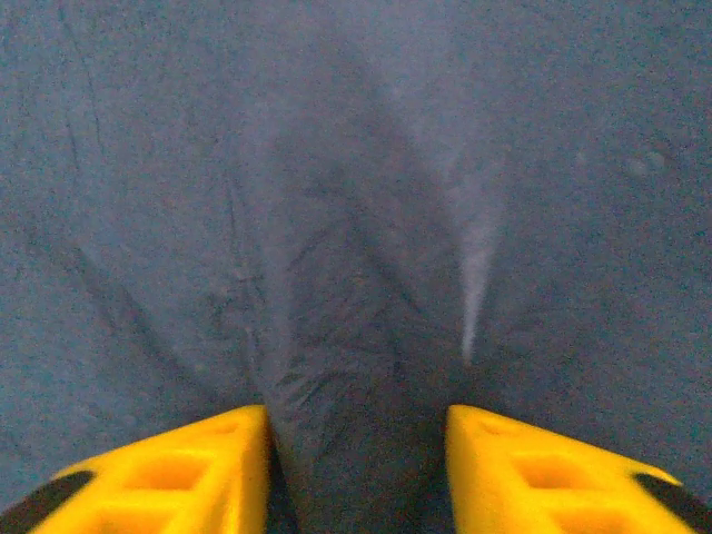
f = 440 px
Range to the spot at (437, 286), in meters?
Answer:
0.094
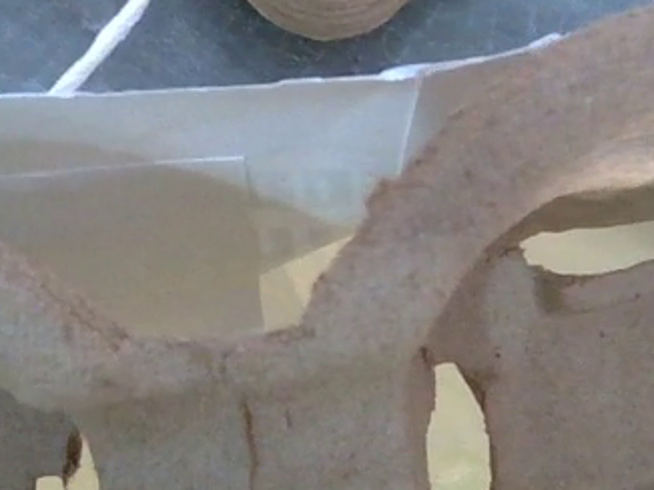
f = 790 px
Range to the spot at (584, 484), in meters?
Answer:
0.099
